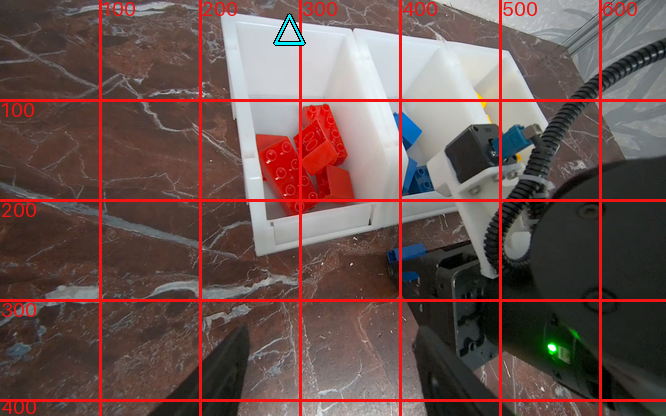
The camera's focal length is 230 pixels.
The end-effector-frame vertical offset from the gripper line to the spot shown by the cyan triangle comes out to 12.6 centimetres up.
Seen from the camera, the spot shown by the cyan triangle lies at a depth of 20.7 centimetres.
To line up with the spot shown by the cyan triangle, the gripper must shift left.
